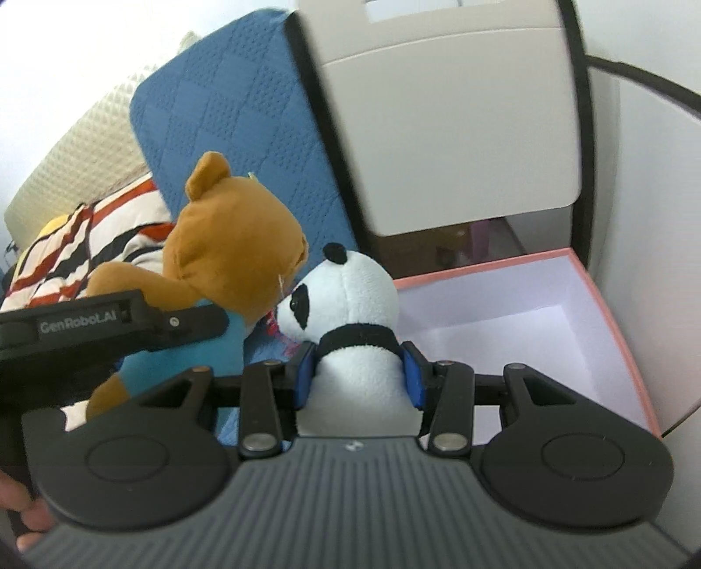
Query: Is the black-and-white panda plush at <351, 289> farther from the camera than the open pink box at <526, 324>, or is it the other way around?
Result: Looks like the open pink box.
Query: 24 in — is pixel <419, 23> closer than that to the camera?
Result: yes
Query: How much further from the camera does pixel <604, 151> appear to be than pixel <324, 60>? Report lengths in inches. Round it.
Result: Roughly 3 in.
